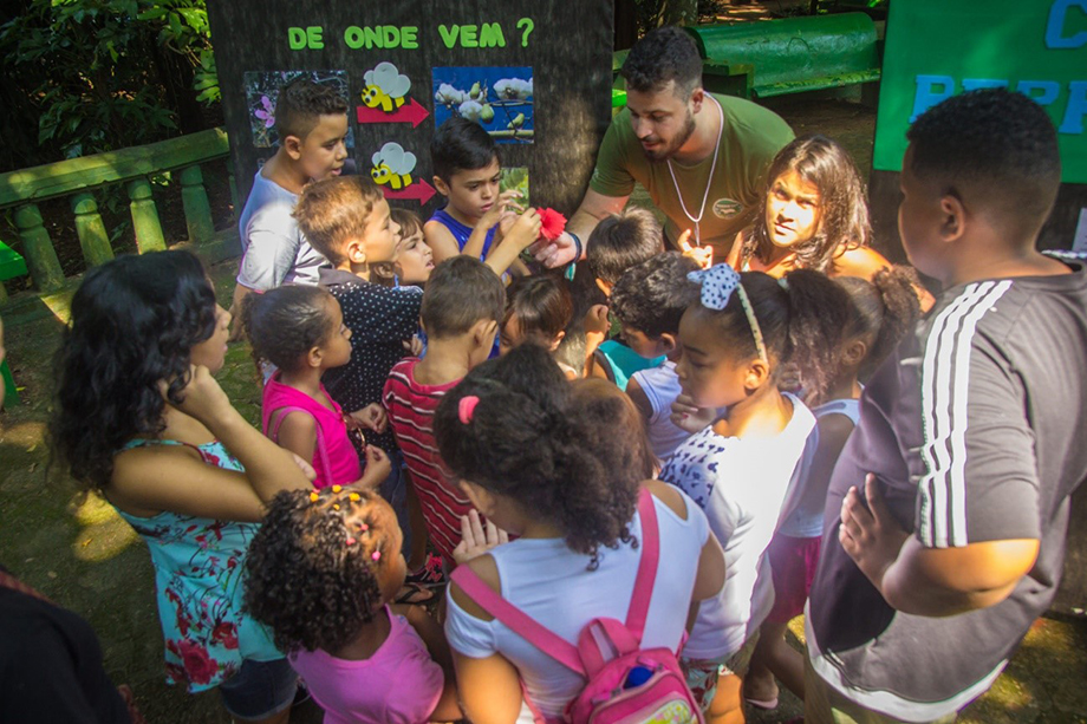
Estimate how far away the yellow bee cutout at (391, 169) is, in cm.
386.7
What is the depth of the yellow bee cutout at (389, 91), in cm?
368.0
